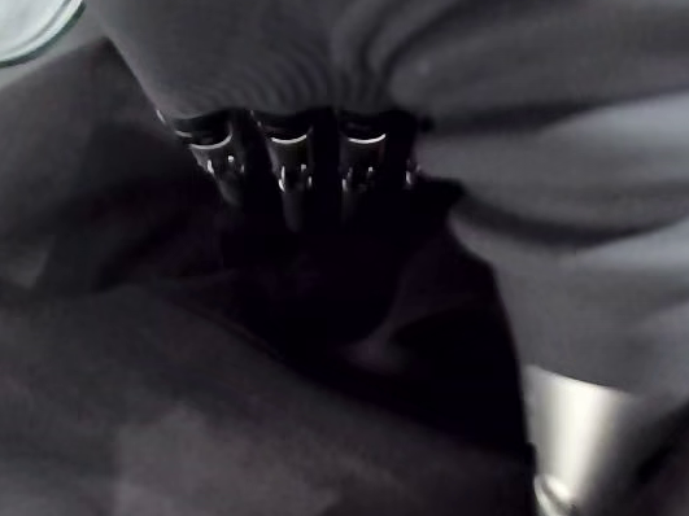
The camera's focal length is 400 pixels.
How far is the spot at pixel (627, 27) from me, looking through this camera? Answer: Estimated at 0.047 meters.
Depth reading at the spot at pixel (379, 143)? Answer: It's about 0.105 meters away.
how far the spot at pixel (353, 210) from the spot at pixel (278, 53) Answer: My estimate is 0.055 meters.
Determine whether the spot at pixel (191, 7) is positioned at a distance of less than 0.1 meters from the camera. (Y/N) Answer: Y
